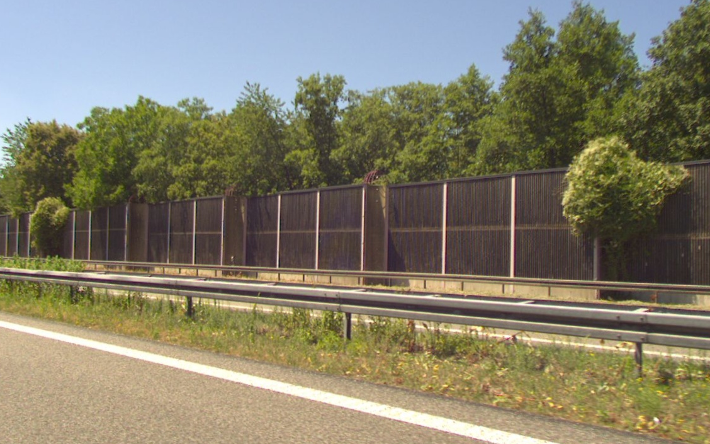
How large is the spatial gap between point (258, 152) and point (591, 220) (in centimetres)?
2399

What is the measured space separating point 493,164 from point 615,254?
26.4 feet

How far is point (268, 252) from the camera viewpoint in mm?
40538

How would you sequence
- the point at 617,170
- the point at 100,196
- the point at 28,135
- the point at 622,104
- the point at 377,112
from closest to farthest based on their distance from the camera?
the point at 617,170
the point at 622,104
the point at 377,112
the point at 100,196
the point at 28,135

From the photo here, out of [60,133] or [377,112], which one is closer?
[377,112]

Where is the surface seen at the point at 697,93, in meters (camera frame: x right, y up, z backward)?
(13.63, 4.99, -26.15)

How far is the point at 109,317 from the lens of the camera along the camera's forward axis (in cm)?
1182

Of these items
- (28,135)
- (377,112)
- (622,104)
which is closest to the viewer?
(622,104)

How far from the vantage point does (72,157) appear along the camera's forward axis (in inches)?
2505

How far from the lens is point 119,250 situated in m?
50.0

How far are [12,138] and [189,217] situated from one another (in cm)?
3417

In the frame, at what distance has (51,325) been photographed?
10997 mm

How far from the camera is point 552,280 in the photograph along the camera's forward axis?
27.6 m

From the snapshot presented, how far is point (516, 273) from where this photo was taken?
28.9 metres

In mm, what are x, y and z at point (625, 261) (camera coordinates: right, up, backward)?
(11009, -1575, -26450)

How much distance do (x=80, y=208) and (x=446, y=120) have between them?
3268 cm

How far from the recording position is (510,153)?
32291 mm

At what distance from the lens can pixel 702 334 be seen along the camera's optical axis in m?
6.06

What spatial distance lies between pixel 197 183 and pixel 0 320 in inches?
1577

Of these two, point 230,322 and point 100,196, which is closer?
point 230,322

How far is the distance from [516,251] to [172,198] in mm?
28356

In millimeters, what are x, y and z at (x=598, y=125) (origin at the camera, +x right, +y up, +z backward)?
(10913, 4216, -29195)
